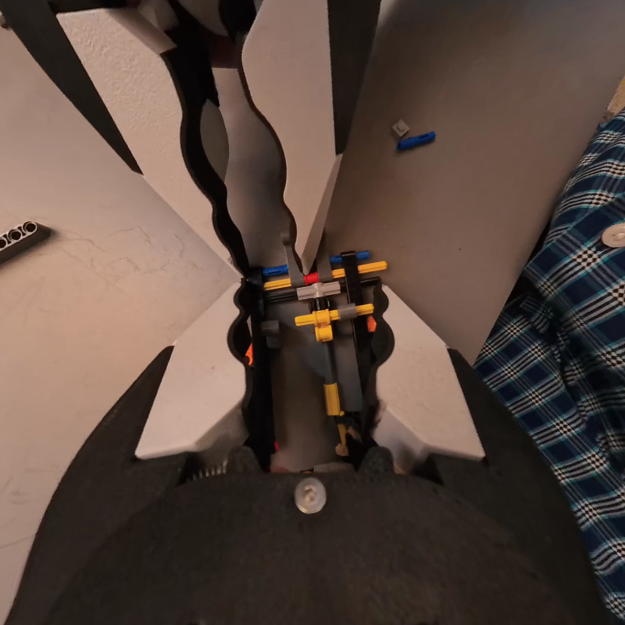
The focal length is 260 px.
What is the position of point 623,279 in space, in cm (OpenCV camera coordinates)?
(13.7, -1.5, 11.6)

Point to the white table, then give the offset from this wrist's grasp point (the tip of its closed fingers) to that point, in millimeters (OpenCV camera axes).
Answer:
[84,304], offset (-125, 11, -8)

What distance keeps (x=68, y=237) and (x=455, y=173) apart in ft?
0.763

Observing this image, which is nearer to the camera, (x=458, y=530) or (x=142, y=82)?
(x=458, y=530)

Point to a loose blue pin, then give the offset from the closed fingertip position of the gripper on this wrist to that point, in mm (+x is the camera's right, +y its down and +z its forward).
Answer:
(416,140), offset (64, -90, 10)

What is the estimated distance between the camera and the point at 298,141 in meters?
0.088

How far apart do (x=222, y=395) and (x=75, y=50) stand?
4.04 inches

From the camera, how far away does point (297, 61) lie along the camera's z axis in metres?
0.073

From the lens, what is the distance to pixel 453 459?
0.059 meters

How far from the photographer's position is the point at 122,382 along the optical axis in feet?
0.469

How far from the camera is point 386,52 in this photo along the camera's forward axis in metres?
0.169

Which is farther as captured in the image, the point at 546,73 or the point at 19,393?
the point at 546,73

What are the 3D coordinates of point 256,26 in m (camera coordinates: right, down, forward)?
(-0.014, -0.074, 0.068)

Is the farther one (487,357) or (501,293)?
(487,357)

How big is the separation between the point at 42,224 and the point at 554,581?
0.753 ft

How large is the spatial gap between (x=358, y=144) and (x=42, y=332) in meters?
0.210

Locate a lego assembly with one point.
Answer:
(324, 338)

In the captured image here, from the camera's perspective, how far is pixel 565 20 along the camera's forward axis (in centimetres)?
18.1

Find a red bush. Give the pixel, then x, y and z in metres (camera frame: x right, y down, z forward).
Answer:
[311,278], at (-0.001, -0.019, 0.146)

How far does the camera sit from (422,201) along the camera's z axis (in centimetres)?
16.5

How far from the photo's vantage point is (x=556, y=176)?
0.569 feet
